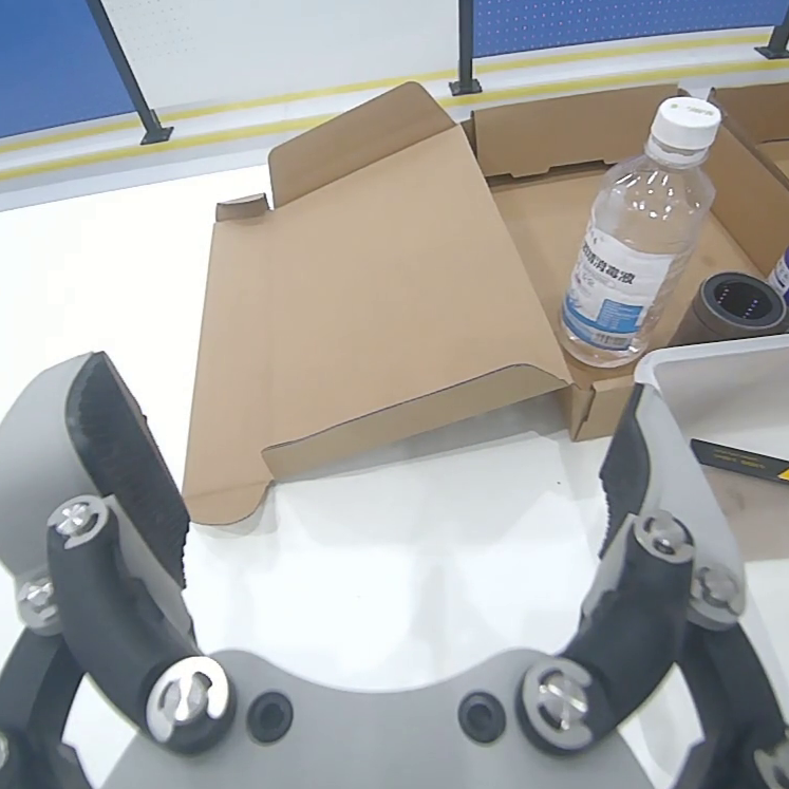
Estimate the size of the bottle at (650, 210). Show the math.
Actual size ≈ 18.2 cm
Edges: (591, 365), (693, 98)
Size in pixels = √((693 - 591)² + (365 - 98)²) = 286 px
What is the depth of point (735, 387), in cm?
29.1
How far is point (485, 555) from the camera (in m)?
0.310
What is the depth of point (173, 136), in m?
2.354
